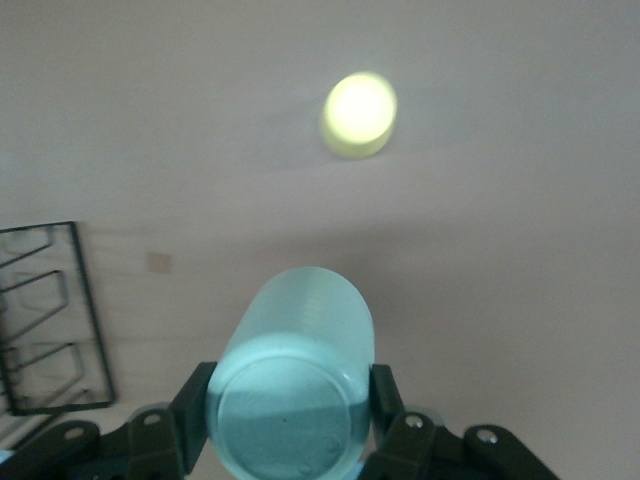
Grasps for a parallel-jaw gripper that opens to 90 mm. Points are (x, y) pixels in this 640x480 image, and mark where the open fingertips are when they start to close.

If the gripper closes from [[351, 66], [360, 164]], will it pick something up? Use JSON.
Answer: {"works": true}

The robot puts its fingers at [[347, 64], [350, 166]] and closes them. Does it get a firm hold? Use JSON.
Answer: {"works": true}

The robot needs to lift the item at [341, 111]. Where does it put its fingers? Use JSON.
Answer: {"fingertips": [[316, 104], [399, 128]]}

